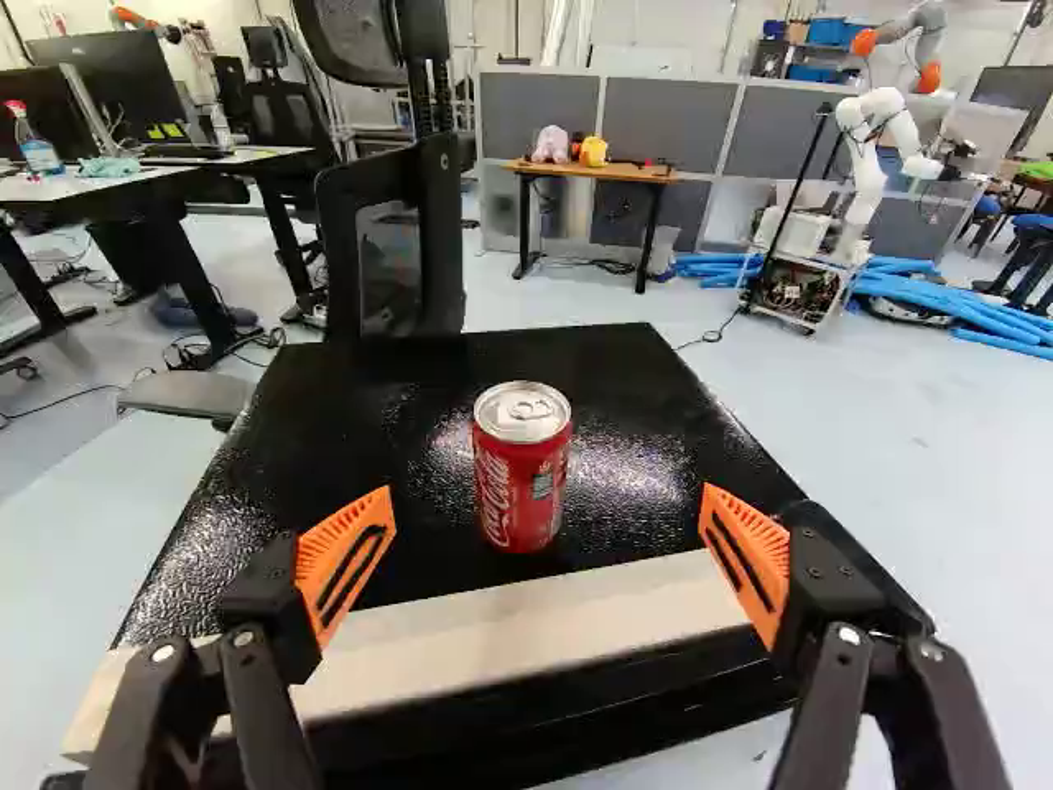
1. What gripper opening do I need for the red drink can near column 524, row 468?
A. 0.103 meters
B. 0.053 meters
B
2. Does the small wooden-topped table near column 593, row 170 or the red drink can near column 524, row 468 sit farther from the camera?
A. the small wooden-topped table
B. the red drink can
A
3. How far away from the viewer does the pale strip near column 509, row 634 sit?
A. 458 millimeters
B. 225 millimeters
B
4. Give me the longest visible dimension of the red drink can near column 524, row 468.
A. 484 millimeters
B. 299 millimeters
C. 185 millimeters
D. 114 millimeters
D
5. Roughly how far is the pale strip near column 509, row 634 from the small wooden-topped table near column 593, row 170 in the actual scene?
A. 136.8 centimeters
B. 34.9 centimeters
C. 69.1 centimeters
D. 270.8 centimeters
D
